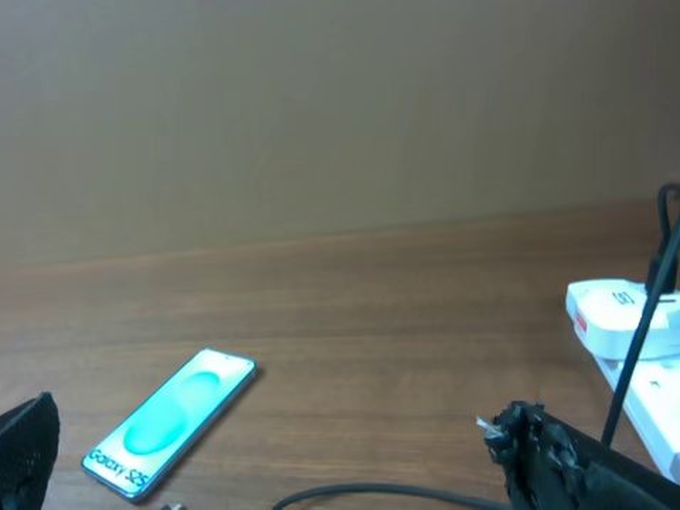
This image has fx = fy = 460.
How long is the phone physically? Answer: 142 millimetres
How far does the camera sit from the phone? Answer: 334 millimetres
